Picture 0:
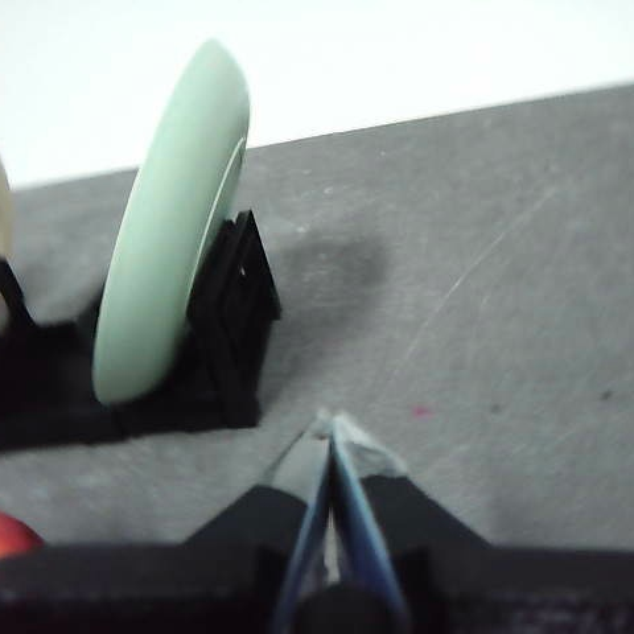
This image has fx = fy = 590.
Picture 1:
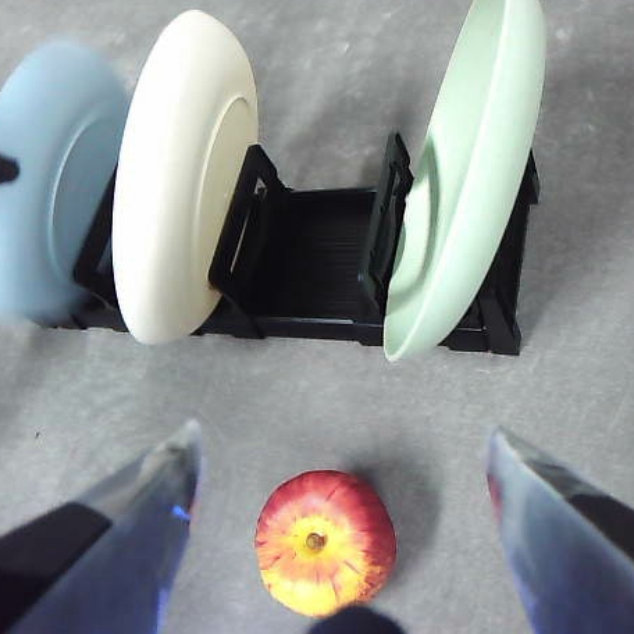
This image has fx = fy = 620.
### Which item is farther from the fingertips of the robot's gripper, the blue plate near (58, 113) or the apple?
blue plate

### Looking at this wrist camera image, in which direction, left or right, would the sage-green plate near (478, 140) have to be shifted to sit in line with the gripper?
left

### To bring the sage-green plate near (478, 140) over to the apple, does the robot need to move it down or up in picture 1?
down

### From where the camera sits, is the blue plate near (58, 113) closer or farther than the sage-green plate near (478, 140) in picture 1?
farther

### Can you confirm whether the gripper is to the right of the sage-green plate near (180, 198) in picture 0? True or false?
True.

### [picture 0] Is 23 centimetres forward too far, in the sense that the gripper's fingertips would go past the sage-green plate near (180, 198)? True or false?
True.

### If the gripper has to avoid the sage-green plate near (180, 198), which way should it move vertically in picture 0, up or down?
down

